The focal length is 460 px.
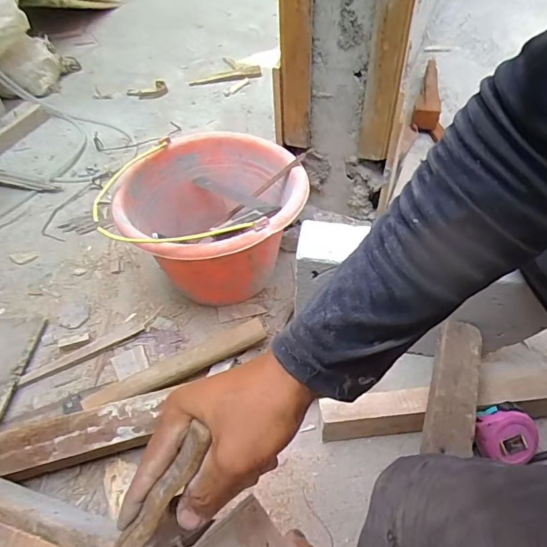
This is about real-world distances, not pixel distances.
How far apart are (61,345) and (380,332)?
61.9 cm

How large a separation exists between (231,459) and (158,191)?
1.963ft

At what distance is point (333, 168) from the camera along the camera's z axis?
2.813ft

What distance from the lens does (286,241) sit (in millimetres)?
852

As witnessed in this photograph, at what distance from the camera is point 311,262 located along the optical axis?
0.596 metres

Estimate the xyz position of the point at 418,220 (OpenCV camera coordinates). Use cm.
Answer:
(8.8, -3.2, 27.7)

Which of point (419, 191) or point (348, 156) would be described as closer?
point (419, 191)

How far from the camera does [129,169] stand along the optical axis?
72.2 cm

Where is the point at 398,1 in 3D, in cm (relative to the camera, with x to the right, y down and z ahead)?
(16.3, -35.2, 60.1)

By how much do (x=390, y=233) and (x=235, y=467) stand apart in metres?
0.175

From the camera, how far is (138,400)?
628 mm

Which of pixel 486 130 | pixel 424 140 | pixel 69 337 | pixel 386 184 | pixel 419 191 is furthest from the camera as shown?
pixel 424 140

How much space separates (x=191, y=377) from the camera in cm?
68.3

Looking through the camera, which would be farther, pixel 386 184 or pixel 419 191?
pixel 386 184

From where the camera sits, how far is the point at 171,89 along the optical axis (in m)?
1.321

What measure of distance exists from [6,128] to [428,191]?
1229 mm

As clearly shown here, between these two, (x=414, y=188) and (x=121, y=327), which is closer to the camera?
(x=414, y=188)

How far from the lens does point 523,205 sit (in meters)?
0.259

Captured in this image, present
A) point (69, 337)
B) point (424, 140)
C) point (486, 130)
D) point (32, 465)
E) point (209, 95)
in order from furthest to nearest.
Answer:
point (209, 95)
point (424, 140)
point (69, 337)
point (32, 465)
point (486, 130)

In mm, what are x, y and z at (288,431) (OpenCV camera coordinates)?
(10, 102, 289)

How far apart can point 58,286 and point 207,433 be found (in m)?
0.658

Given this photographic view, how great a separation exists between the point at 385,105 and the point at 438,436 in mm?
504

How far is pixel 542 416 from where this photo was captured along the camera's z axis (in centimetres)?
63.5
